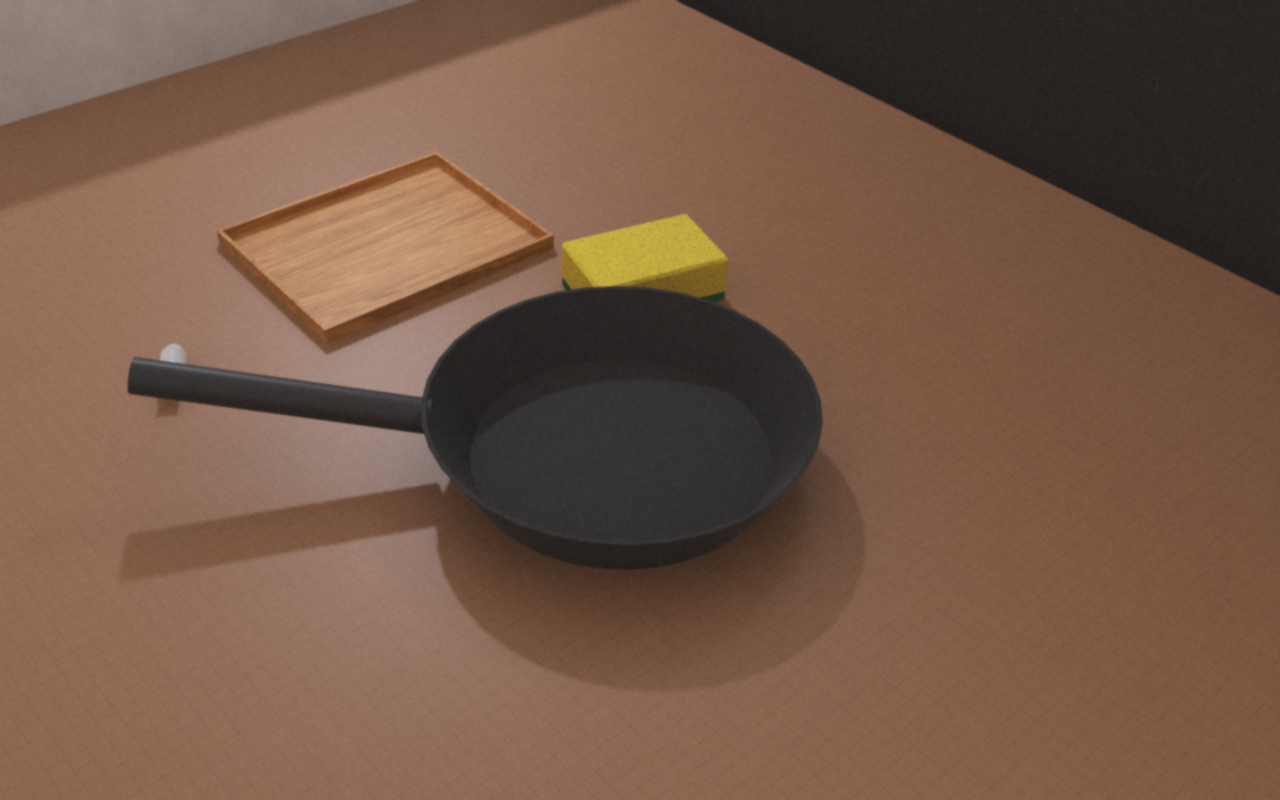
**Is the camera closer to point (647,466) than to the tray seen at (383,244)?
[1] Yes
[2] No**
1

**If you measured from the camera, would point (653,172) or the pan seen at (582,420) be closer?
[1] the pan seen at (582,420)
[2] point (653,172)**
1

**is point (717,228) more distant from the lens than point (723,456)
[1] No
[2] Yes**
2

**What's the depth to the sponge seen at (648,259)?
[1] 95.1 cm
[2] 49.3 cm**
1

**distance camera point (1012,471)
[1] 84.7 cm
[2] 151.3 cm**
1

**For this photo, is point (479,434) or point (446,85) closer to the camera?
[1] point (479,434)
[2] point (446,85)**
1

